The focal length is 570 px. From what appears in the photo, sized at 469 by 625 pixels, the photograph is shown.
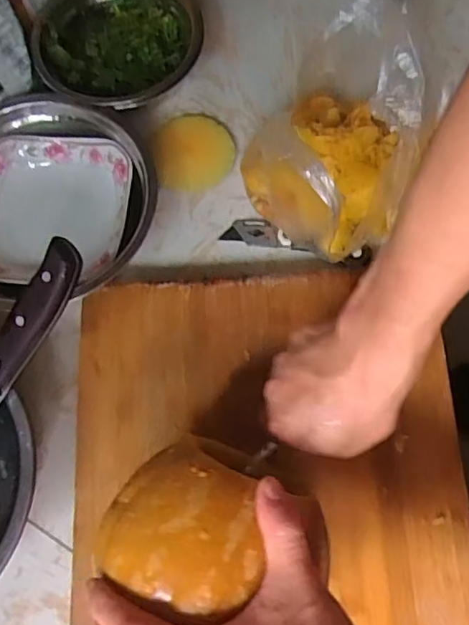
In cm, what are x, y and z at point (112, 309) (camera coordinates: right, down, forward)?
(-10.7, -0.3, 51.0)

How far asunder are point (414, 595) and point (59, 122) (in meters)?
0.51

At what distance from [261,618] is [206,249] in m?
0.34

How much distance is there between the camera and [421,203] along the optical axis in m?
0.27

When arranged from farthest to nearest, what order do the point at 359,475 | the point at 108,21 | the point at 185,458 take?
the point at 108,21 → the point at 359,475 → the point at 185,458

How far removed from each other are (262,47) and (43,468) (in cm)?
48.7

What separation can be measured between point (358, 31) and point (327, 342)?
294 mm

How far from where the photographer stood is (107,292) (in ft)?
1.69

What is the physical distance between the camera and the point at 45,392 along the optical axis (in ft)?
1.71

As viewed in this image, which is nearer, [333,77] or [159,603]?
[159,603]

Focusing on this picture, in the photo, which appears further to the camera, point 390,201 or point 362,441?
point 390,201

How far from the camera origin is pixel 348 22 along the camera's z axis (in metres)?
0.47

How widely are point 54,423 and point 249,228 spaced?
0.831 feet

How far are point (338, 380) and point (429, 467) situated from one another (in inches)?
6.66

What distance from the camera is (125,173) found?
21.07 inches

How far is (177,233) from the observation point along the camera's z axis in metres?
0.56

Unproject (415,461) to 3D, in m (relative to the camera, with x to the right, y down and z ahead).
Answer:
(0.148, 0.121, 0.463)

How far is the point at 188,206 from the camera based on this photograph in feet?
1.84

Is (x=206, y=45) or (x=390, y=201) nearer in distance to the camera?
(x=390, y=201)

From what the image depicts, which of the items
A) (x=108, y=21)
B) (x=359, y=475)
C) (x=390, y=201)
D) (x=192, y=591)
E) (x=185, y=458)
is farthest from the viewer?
(x=108, y=21)

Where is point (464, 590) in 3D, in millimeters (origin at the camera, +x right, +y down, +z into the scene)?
(175, 211, 434)

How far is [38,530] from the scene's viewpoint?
19.34 inches

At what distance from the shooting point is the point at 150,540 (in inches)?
12.69
